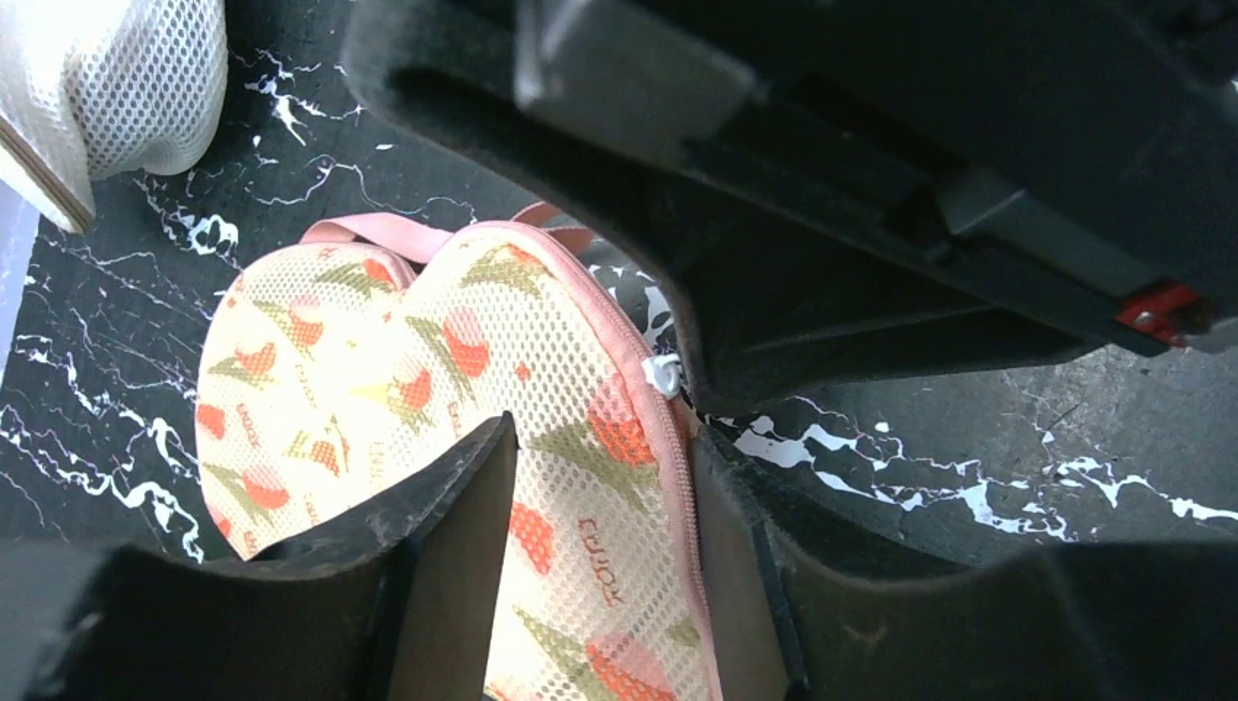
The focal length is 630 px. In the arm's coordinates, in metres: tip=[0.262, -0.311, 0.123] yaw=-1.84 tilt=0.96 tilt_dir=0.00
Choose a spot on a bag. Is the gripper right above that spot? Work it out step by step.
Bag: pixel (367, 357)
Going straight down, the gripper lands at: (599, 436)
Error right in the picture ~ -0.110 m
Error up in the picture ~ 0.023 m
Picture right, in the arm's axes = (cos(yaw), sin(yaw)) = (cos(-1.84), sin(-1.84)) = (-0.266, -0.964)
Picture up, in the arm's axes = (-sin(yaw), cos(yaw)) = (0.964, -0.266)
Move = error right * picture right + error up * picture up = -0.110 * (-0.266, -0.964) + 0.023 * (0.964, -0.266) = (0.051, 0.100) m
New position = tip + move = (0.262, -0.311) + (0.051, 0.100) = (0.313, -0.211) m
Length of the move = sqrt(0.051**2 + 0.100**2) = 0.112 m
Lined up (within 0.02 m)? 0.112 >= 0.02, so no
